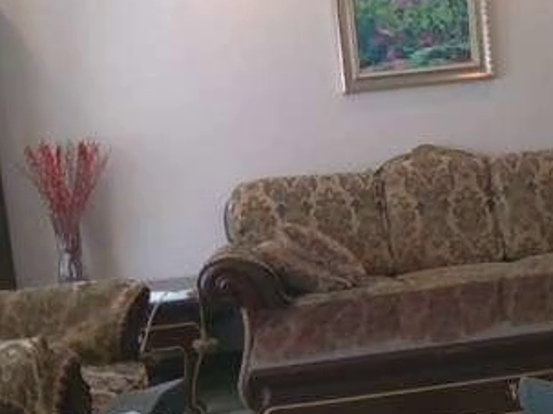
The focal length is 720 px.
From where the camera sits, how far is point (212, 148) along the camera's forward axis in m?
3.695

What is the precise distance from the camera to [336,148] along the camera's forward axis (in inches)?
145.68

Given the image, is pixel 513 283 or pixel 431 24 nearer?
pixel 513 283

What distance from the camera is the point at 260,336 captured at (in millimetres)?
1975

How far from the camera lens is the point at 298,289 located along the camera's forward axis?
2.906 m

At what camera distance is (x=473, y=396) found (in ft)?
5.454

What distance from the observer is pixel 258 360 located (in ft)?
5.586

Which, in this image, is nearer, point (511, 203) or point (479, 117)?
point (511, 203)

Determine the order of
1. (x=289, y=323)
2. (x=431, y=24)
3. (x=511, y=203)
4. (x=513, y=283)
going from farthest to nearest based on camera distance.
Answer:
(x=431, y=24), (x=511, y=203), (x=513, y=283), (x=289, y=323)

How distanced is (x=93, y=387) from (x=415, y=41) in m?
2.531

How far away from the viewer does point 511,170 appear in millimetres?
3412

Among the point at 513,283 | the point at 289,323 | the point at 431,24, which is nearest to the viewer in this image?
the point at 289,323

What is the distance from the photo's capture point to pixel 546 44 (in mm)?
3678

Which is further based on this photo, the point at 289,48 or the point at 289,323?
the point at 289,48

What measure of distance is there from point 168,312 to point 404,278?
43.09 inches

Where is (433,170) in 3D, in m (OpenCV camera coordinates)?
(0.761, -0.175, 3.445)

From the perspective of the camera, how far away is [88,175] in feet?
11.845

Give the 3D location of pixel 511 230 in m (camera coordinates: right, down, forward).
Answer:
(1.125, 0.114, 3.366)

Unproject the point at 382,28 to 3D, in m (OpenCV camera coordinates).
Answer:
(0.544, -0.912, 3.670)

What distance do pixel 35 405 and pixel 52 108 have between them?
8.455 ft

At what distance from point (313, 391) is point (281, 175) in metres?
2.129

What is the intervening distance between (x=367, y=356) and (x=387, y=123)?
7.336 feet

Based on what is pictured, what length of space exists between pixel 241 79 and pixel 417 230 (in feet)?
3.850
